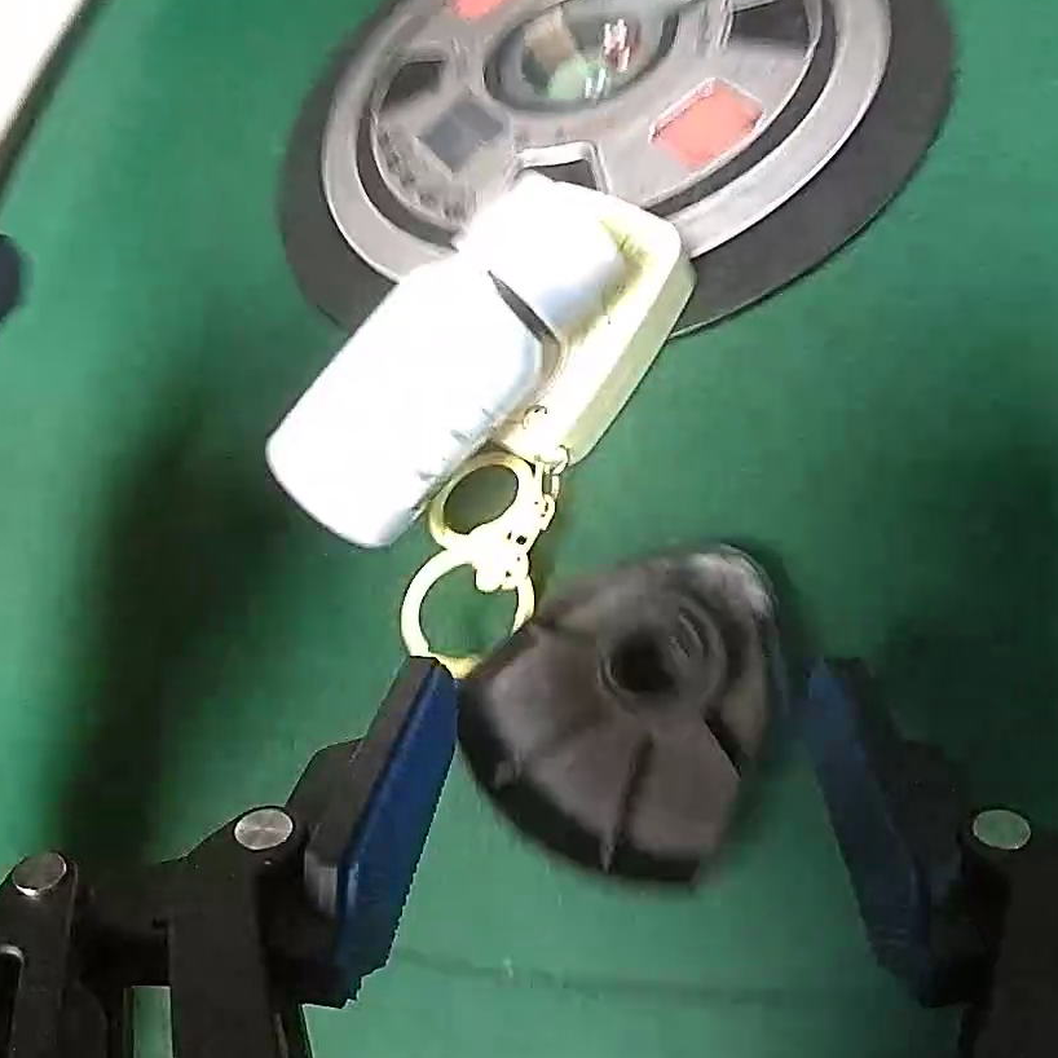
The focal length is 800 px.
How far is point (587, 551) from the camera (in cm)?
19.0
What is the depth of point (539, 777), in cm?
17.6
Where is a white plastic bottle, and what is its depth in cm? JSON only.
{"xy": [462, 340], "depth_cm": 16.0}
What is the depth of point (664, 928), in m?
0.158
